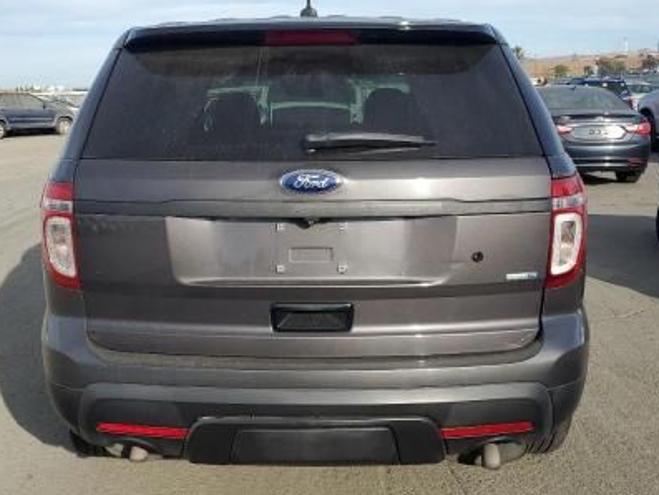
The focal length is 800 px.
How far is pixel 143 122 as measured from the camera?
110 inches

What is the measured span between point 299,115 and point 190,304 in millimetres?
766

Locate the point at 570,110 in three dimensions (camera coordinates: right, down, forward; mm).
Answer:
(3739, -2129, 12538)

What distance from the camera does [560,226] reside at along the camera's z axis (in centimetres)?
277

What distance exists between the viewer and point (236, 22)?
306cm

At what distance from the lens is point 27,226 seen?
964 cm

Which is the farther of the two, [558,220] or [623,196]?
[623,196]

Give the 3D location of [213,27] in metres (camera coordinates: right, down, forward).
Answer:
(-0.43, -0.82, 2.97)

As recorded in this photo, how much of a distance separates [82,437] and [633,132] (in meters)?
11.2

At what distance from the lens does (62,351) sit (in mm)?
2806

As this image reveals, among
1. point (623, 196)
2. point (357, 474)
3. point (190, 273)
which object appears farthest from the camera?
point (623, 196)

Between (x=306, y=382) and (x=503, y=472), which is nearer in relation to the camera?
(x=306, y=382)

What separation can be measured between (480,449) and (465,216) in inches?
34.7

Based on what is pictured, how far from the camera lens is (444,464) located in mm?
3583

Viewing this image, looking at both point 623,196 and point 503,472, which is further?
point 623,196

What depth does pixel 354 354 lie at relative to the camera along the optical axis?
107 inches

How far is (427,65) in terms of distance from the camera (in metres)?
2.91

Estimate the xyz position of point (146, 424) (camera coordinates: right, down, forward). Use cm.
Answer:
(-64, 61, 275)

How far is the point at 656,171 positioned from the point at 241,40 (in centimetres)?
1412

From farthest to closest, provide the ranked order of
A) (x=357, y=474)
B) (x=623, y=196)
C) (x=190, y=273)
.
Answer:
1. (x=623, y=196)
2. (x=357, y=474)
3. (x=190, y=273)

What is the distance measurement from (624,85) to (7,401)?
29913mm

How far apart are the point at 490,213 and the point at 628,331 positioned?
128 inches

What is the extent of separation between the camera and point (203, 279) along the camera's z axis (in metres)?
2.68
